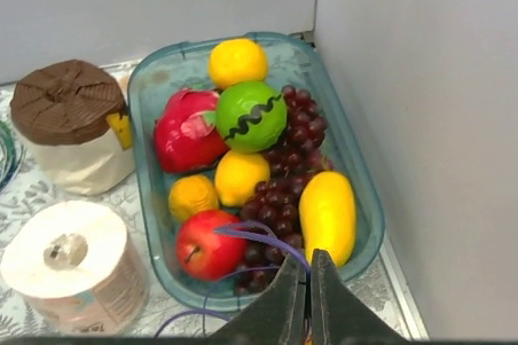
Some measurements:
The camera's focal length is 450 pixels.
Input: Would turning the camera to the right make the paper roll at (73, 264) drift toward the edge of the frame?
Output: Yes
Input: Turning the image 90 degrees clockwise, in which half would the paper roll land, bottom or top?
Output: Top
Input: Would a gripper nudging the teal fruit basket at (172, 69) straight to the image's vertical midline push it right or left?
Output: Right
